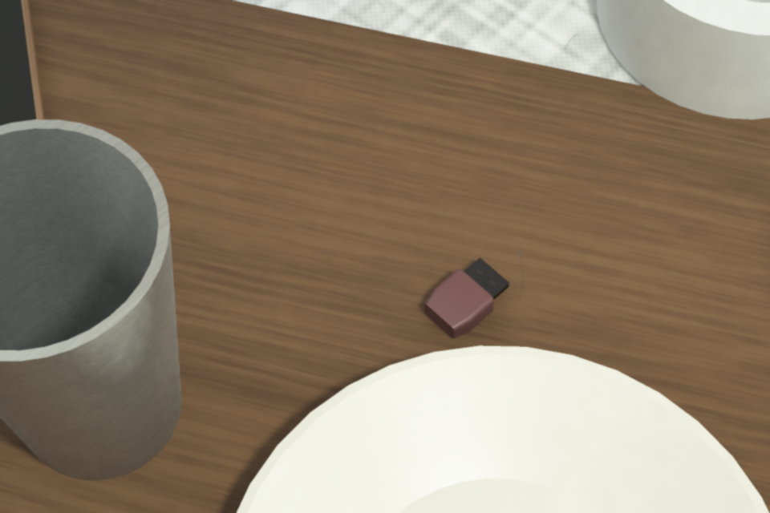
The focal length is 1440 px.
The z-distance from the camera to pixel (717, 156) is 521 mm.
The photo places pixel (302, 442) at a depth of 442 mm.
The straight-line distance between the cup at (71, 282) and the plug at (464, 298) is 128 mm.
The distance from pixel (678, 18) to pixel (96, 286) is 217 mm.
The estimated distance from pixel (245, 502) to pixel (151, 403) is 41 mm.
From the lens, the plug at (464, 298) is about 481 mm away.
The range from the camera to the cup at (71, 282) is 455 mm.
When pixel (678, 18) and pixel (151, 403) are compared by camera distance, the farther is pixel (678, 18).
